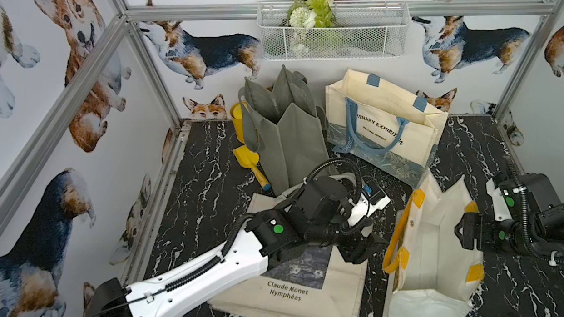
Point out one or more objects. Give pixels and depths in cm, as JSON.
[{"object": "artificial green fern plant", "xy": [315, 11], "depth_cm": 83.4}, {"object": "white wire mesh basket", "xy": [361, 29], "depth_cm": 86.0}]
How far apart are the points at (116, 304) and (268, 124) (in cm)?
50.9
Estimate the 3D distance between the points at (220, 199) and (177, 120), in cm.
40.2
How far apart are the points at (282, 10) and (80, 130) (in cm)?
57.0
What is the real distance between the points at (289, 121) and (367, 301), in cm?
50.2
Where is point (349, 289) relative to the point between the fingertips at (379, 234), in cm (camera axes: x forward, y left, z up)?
13.3, 5.3, -16.8
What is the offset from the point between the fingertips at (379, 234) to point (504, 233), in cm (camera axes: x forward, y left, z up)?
-13.3, -18.8, 3.6
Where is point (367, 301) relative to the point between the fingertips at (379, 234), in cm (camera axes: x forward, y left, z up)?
13.6, 1.0, -20.0
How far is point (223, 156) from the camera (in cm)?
114.4
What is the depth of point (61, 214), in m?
0.707
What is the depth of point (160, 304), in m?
0.422
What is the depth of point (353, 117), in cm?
101.5
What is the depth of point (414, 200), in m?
0.766
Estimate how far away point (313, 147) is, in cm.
95.4
